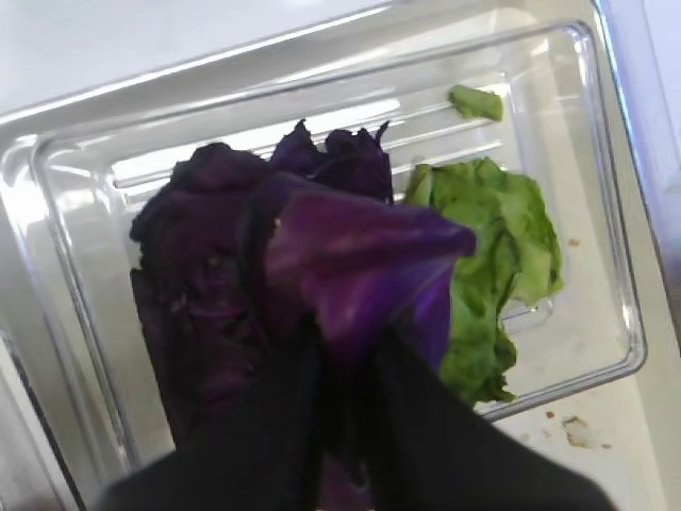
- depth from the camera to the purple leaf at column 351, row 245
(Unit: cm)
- 10.0 cm.
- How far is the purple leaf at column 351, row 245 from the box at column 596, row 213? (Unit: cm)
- 18.4 cm.
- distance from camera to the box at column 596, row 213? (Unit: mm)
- 243 mm.
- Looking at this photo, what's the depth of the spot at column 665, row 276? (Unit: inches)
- 9.7 in.
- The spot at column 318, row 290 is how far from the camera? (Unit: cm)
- 10.1 cm.
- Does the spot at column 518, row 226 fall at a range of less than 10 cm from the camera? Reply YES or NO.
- NO.
